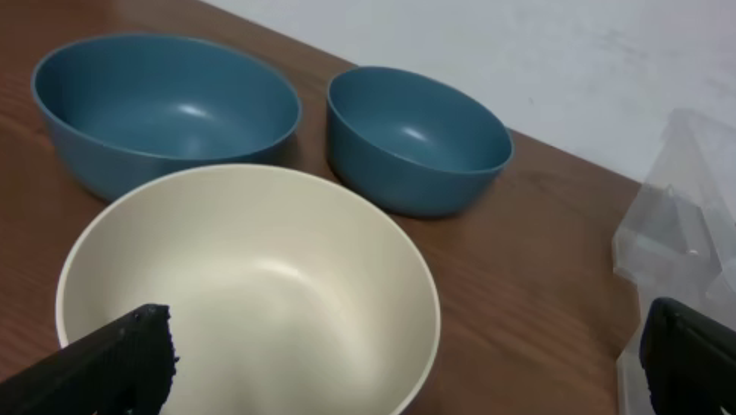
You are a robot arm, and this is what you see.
The lateral shift required before the jaws line up with the bowl seen at x=163, y=105 is 0.196 metres left.
The along-axis distance from the fingertips to the bowl seen at x=163, y=105 works out to 0.315 metres.
